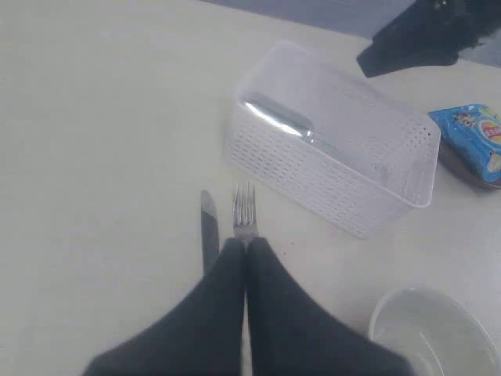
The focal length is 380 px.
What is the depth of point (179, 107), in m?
0.475
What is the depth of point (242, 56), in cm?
57.9
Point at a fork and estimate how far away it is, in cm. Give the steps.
Location: (244, 214)
Endpoints: (232, 213), (255, 212)
Size in pixels = √((255 - 232)² + (213 - 212)²) = 23 px
Physical size ≈ 2.5 cm
Depth = focal length × physical size / size in pixels = 380 × 2.5 / 23 = 41.3 cm
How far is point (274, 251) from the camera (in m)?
0.398
